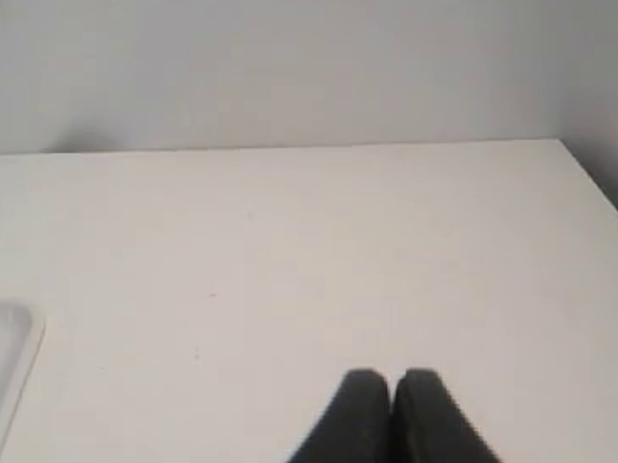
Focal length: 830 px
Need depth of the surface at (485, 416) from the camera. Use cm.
41.0 cm
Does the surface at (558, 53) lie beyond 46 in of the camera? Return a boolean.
false
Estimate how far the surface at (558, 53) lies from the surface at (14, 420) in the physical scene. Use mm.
508 mm
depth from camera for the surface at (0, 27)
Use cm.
66.8 cm
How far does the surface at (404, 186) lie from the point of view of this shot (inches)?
25.8 in
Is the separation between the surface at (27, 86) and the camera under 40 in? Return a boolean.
true
